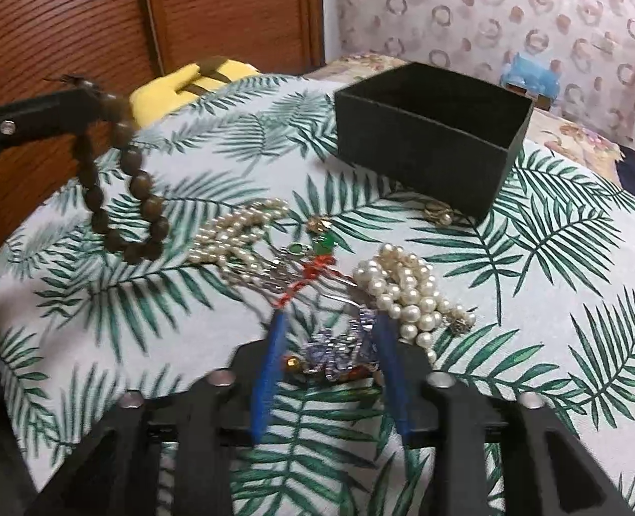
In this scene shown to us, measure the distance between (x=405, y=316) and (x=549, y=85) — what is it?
203.2 centimetres

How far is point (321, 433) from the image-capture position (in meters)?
0.116

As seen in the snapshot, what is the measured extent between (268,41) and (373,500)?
51.45 inches

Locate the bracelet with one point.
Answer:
(125,186)

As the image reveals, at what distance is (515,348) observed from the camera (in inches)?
5.05

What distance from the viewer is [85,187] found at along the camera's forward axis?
11.6 cm

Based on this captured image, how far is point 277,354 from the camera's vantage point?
96 mm

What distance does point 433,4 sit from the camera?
1.364m

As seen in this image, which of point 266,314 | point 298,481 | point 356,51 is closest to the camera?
point 298,481

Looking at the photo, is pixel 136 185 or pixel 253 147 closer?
pixel 136 185

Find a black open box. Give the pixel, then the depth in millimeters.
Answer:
(433, 138), 169 millimeters

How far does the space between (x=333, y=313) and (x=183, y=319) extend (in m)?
0.082

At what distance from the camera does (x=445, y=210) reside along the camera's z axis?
19.3 cm

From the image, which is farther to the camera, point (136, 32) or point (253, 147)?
point (136, 32)

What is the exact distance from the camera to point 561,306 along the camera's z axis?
0.451 ft

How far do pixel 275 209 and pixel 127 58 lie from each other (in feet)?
2.773

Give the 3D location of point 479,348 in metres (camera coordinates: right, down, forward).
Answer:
(0.079, 0.045, 0.132)

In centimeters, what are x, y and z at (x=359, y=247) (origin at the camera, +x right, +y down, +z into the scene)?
(2.4, -0.6, 18.0)

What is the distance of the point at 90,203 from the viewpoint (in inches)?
4.74
